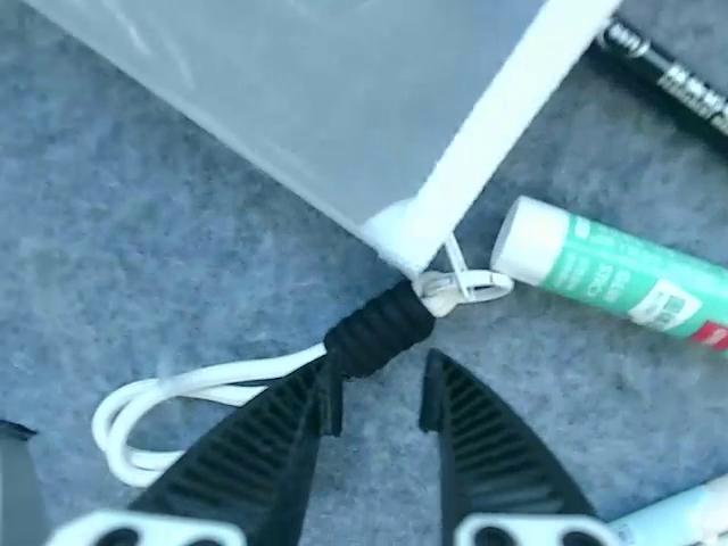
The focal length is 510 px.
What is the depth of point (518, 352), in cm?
14.6
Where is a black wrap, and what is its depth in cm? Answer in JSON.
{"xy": [380, 328], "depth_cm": 14.1}
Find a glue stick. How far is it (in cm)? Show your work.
Position in the image: (614, 273)
Endpoints: (607, 311), (634, 237)
Span in pixels = sqrt((634 - 607)^2 + (311 - 237)^2) = 79 px
True span ≈ 1.9 cm
Distance from the camera = focal length * true span / span in pixels = 510 * 1.9 / 79 = 12.3 cm
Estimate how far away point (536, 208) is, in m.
0.126
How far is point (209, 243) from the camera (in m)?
0.152
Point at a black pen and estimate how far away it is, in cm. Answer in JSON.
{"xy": [671, 74], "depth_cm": 11.6}
